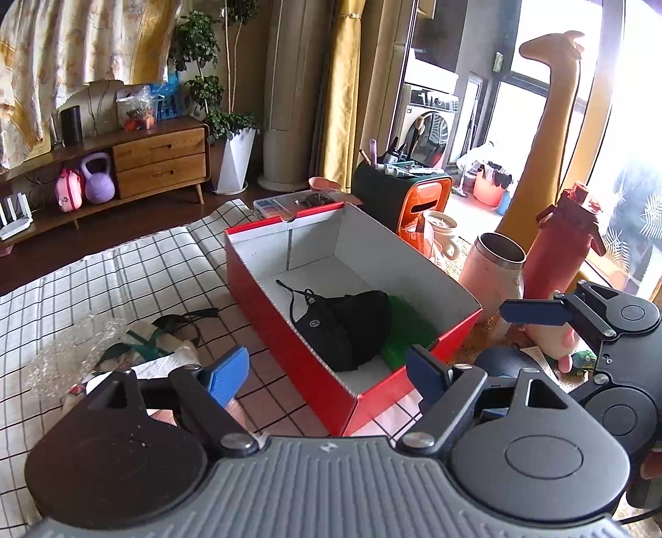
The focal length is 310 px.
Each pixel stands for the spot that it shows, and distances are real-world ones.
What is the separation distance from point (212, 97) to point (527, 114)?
8.471ft

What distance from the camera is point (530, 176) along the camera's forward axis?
89.5cm

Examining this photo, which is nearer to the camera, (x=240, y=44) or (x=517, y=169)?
(x=240, y=44)

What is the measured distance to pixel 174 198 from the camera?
5.455ft

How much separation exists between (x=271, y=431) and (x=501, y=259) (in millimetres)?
377

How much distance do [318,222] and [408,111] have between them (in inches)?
64.35

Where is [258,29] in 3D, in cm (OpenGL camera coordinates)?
(-40.3, 142.1, -133.9)

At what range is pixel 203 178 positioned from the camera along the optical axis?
5.198 feet

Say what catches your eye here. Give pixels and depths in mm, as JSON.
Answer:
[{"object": "red box", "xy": [298, 363], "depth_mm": 313}, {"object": "pink steel-rimmed tumbler", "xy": [492, 269], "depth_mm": 404}, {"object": "checked cloth", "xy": [103, 281], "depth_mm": 441}, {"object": "cloth bag", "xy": [153, 344], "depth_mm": 308}, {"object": "red bottle", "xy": [562, 244], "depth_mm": 396}, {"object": "black face mask", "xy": [344, 322], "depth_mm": 395}]

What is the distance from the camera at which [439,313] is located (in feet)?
1.326

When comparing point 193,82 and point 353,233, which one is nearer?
point 353,233

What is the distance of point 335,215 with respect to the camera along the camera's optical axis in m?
0.502

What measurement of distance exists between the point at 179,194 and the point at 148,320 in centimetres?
156.7

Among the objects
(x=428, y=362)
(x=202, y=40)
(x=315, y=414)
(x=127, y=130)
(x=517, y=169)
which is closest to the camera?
(x=428, y=362)

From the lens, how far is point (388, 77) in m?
1.457

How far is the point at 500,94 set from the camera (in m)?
2.241

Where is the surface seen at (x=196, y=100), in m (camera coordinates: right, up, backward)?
(-0.743, 0.983, -1.434)

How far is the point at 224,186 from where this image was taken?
174.3 centimetres
